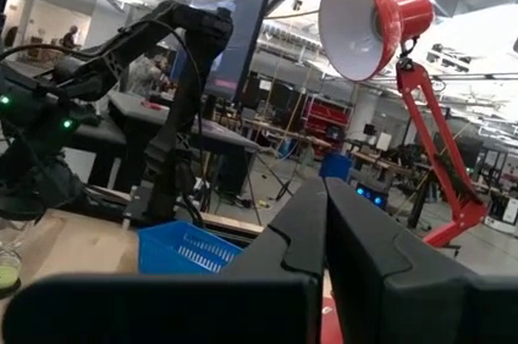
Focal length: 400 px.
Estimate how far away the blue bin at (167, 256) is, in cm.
60.2
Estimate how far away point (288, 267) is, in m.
0.060
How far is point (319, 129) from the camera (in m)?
4.813
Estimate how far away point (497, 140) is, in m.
5.009
